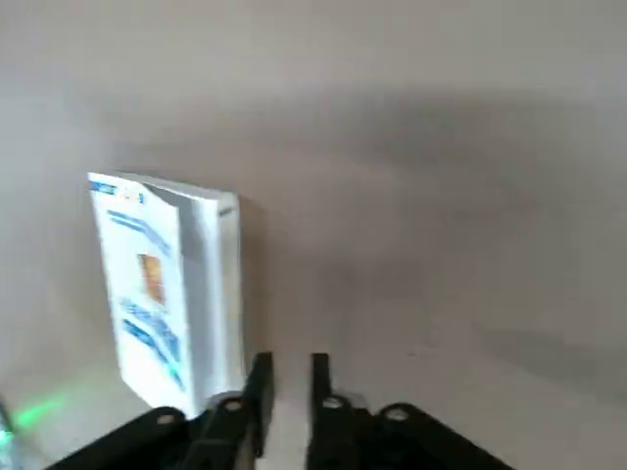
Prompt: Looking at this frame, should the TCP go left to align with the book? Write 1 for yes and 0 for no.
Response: 1

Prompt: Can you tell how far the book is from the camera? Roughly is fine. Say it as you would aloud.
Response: Thirty centimetres

